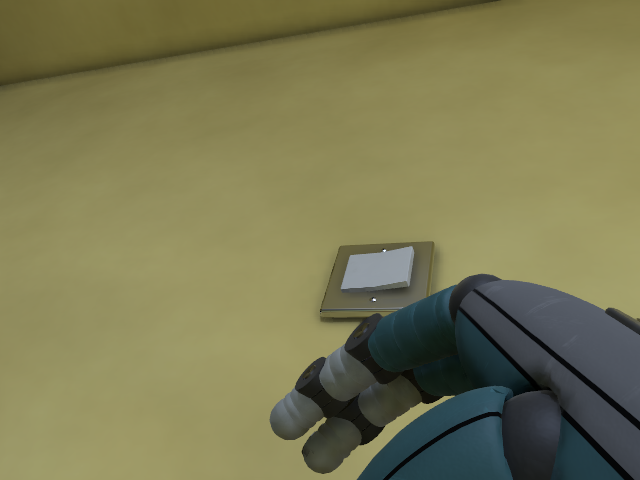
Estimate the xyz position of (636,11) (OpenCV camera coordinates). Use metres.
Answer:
(0.451, -0.326, 0.830)

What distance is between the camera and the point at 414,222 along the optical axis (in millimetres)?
545

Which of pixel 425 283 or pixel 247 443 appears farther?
pixel 425 283

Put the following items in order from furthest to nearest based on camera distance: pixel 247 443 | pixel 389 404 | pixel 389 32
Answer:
pixel 389 32
pixel 247 443
pixel 389 404

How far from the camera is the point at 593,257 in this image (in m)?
0.454

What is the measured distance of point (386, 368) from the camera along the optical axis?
144mm

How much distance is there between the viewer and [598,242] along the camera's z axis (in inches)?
18.34

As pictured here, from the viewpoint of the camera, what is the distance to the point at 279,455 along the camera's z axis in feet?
1.232

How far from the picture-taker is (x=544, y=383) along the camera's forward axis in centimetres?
7.8

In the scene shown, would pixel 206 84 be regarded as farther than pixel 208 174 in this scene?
Yes

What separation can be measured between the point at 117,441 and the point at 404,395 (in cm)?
32.3

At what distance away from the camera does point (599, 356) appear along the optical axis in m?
0.075

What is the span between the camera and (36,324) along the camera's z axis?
55.5 cm

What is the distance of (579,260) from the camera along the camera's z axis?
0.455 metres

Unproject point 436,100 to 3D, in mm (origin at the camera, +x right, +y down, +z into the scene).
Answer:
(149, -179, 747)

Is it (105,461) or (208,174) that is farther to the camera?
(208,174)

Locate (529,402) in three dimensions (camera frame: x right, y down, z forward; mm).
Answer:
(27, 21, 76)

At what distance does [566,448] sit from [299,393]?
3.97 inches

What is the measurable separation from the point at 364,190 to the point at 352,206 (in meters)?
0.030

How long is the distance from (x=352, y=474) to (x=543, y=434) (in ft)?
1.003

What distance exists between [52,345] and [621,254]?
1.594ft

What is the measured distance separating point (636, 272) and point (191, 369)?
1.132 ft

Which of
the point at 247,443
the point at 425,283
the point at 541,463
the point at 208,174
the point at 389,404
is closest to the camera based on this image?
the point at 541,463
